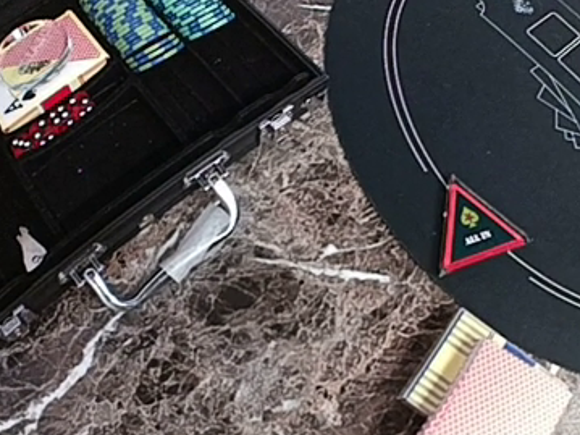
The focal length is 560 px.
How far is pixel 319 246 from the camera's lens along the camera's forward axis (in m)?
0.348

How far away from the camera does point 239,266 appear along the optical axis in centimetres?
34.3

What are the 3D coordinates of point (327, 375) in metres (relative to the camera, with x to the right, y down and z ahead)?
(0.021, 0.093, 0.318)

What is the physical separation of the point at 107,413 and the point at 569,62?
0.435 metres

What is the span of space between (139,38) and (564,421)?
0.381m

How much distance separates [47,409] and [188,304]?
0.112 meters

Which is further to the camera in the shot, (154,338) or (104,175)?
(104,175)

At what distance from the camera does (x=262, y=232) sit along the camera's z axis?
13.82 inches

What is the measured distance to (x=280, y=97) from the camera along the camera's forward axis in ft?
1.141

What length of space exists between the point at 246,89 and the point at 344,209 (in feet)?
0.343

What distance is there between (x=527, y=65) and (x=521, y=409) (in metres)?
0.272

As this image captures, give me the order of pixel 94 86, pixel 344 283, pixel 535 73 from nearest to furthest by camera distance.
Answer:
pixel 344 283
pixel 94 86
pixel 535 73

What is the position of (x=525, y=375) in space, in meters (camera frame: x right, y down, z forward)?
(0.132, 0.088, 0.283)

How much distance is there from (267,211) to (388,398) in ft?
0.458

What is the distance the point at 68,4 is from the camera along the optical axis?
38.5 cm

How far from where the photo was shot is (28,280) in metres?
0.301

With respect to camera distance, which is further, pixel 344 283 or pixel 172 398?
pixel 344 283

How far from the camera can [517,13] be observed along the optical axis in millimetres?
429

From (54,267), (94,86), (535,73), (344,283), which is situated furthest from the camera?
(535,73)

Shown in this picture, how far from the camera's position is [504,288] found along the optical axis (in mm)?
338

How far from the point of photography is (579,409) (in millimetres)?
310

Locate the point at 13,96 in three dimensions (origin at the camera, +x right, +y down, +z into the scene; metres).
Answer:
(-0.196, -0.089, 0.356)
